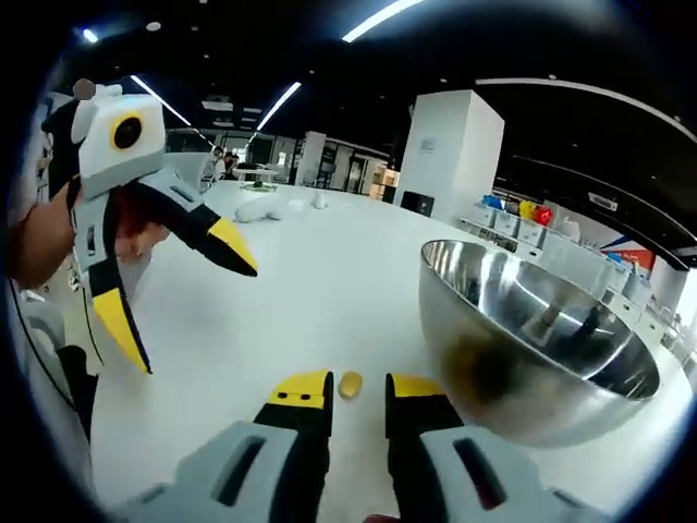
When the spot at (391,206) and the spot at (203,351) are compared by camera distance, the farther is the spot at (391,206).
The camera sees the spot at (367,175) at a depth of 19 feet.
In this image, the depth of the spot at (423,205) is roughly 9 feet.
A string stretched from the spot at (423,205) to the spot at (367,175) would measure 11 feet.
The depth of the spot at (305,145) is 17 feet.
Taking depth into account, the spot at (264,372) and the spot at (391,206) are 4 feet apart.
The real-world distance between the spot at (305,145) and the spot at (203,351) is approximately 20 feet.
